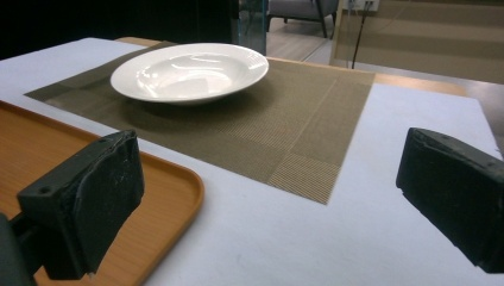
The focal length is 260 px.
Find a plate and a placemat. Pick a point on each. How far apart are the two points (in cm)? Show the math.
Plate: at (191, 74), depth ≈ 41.0 cm
Placemat: at (271, 134), depth ≈ 28.7 cm
Gap across the image ≈ 15.3 cm
Depth gap = 41.0 - 28.7 = 12.3 cm
Distance = √(gap across the image² + depth gap²) = √(15.3² + 12.3²) = 19.6 cm
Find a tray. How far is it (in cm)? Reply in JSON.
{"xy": [39, 141], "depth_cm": 27.7}
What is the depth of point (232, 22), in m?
1.557
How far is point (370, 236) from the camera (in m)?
0.181
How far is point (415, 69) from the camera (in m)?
1.361
